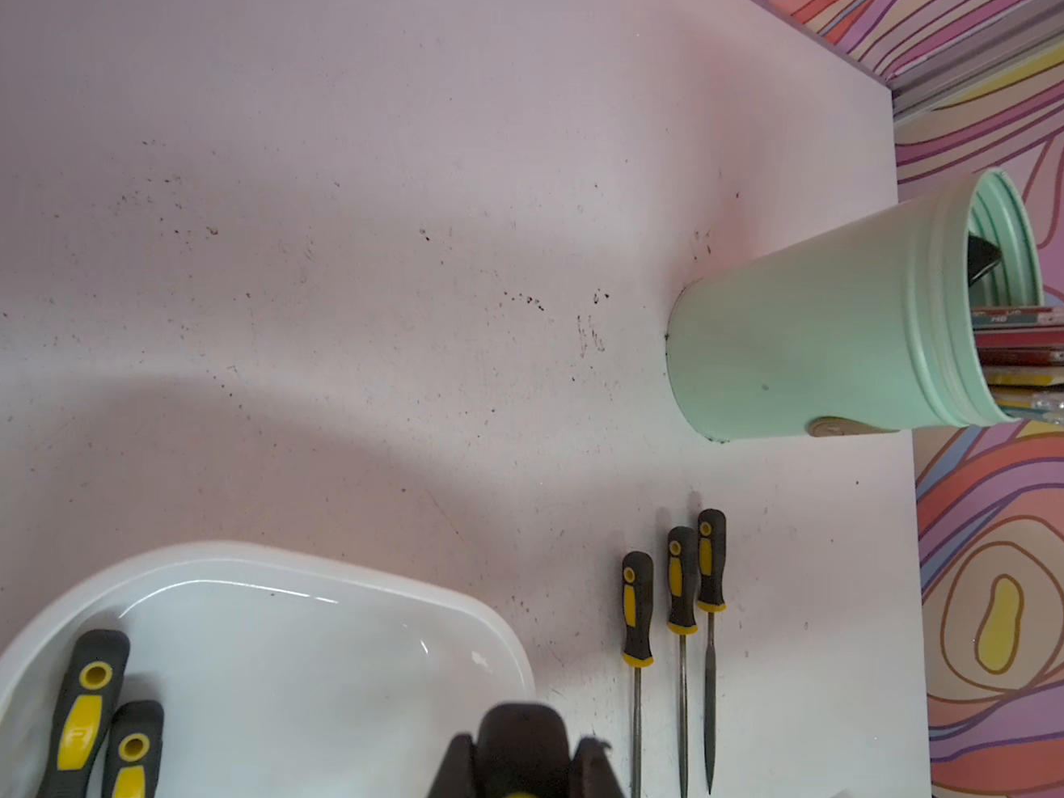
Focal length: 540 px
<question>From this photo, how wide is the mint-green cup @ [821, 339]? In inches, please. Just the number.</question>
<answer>3.9</answer>
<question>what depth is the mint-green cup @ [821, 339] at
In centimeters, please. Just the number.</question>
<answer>27.1</answer>
